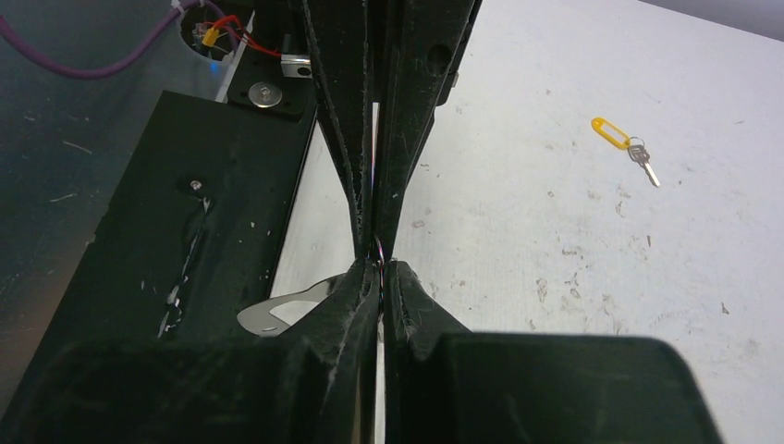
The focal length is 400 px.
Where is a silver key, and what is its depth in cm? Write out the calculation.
Position in the image: (638, 153)
Opposite edges: (633, 145), (659, 185)
Size in the image = sqrt((659 - 633)^2 + (185 - 145)^2) = 48 px
Real size ≈ 5.3 cm
Depth = focal length * real size / size in the image = 400 * 5.3 / 48 = 44.2 cm
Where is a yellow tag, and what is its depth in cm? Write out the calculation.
Position in the image: (606, 129)
Opposite edges: (592, 119), (628, 146)
Size in the image = sqrt((628 - 592)^2 + (146 - 119)^2) = 45 px
Real size ≈ 4.9 cm
Depth = focal length * real size / size in the image = 400 * 4.9 / 45 = 43.6 cm
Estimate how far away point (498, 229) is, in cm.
37.0
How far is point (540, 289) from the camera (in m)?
0.354
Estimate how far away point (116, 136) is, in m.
0.334
